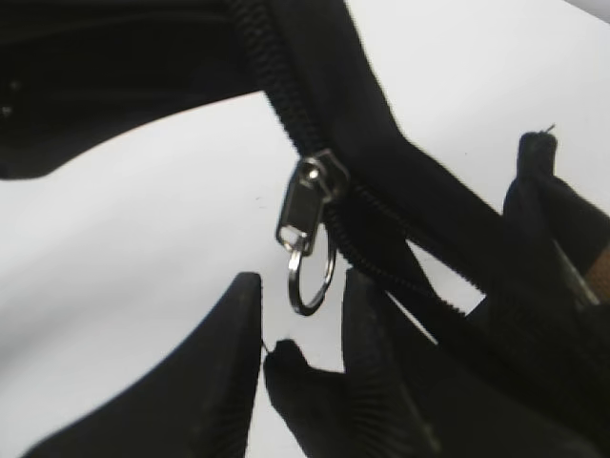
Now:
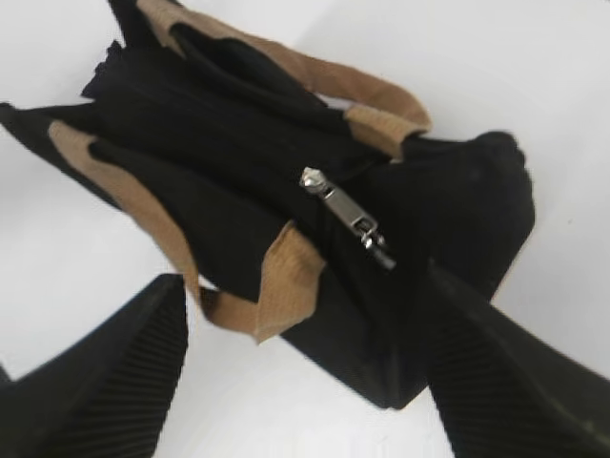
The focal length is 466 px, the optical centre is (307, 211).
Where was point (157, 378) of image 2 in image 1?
on the gripper
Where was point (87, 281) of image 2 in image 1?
out of view
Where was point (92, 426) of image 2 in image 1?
on the gripper
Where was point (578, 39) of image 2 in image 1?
out of view
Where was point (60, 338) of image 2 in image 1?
out of view
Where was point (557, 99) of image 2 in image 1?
out of view
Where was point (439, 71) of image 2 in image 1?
out of view
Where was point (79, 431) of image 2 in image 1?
on the gripper
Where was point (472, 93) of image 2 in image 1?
out of view
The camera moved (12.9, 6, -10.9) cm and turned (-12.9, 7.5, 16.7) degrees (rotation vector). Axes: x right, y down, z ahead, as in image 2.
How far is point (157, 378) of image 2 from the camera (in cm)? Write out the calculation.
Same point in image 1: it moves with the camera, so can't triangulate
Estimated depth ~ 10.0 cm
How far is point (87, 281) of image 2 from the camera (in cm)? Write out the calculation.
Same point in image 1: out of view, so can't triangulate
Estimated depth ~ 42.9 cm
